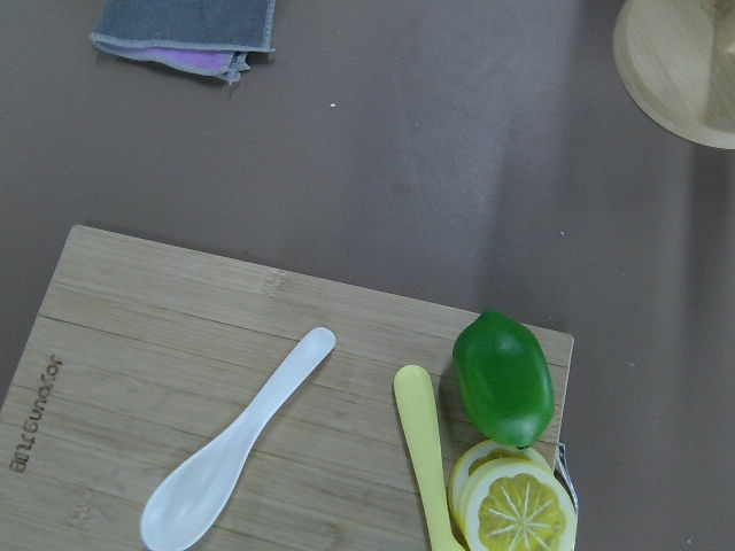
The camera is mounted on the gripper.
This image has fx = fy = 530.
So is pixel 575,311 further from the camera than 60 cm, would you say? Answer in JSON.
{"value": false}

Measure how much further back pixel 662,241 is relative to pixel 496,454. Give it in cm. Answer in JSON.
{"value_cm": 5.0}

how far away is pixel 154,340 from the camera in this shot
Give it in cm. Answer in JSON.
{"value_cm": 33.2}

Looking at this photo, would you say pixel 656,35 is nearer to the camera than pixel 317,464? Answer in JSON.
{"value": false}

